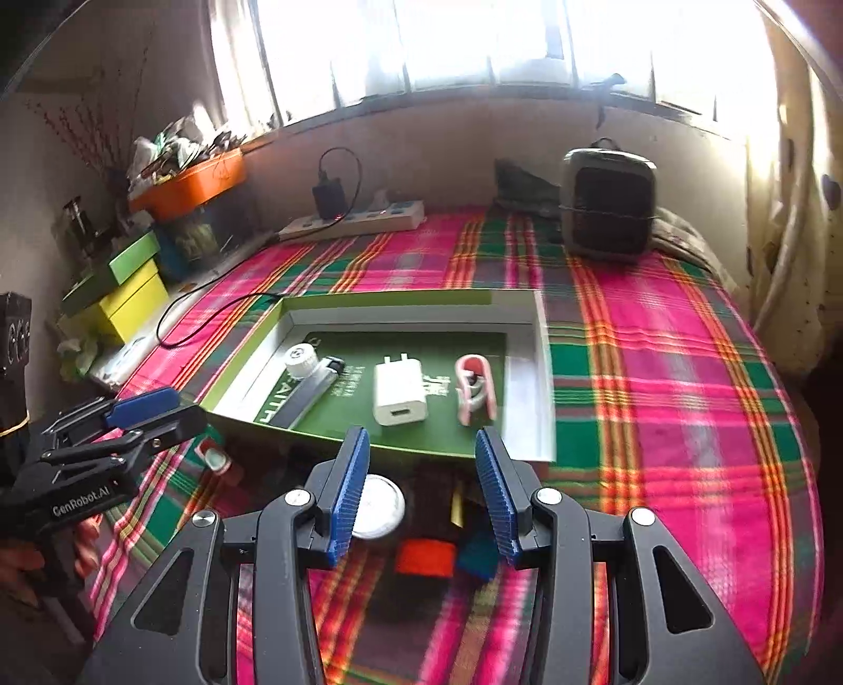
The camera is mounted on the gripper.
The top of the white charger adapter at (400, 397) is 0.023 m above the tabletop.
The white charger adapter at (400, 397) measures 0.032 m across.
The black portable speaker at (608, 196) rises 0.125 m from the tabletop.
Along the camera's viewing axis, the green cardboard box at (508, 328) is 0.264 m out.
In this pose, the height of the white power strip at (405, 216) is 0.026 m.
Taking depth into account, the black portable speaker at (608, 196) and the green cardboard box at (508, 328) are 0.203 m apart.
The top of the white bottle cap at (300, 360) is 0.021 m above the tabletop.
